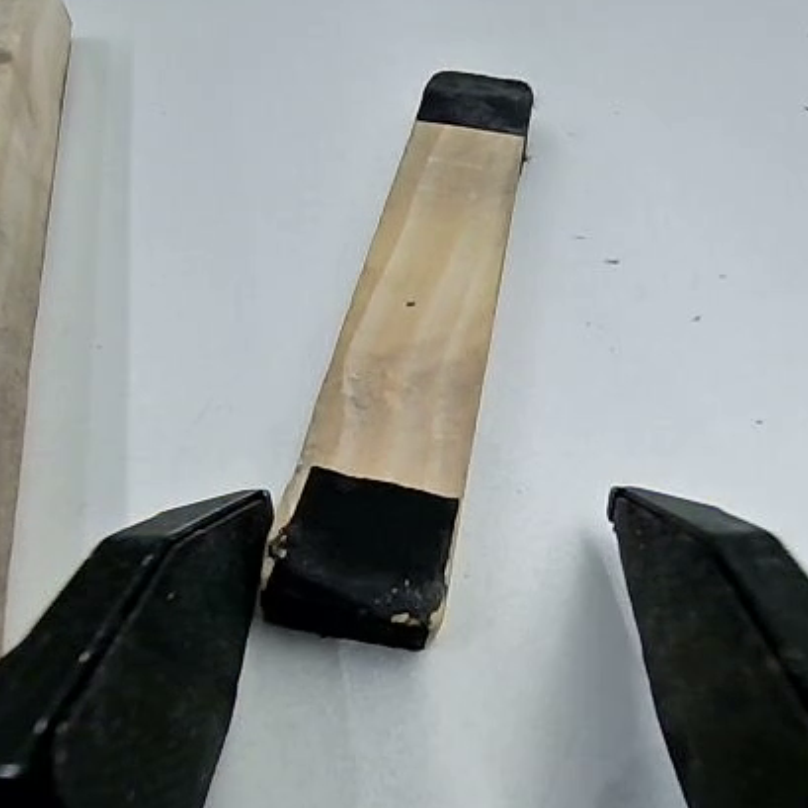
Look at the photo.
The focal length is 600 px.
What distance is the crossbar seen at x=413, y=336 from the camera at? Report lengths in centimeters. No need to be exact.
Roughly 11 centimeters.
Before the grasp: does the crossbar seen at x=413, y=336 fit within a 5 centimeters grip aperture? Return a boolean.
true
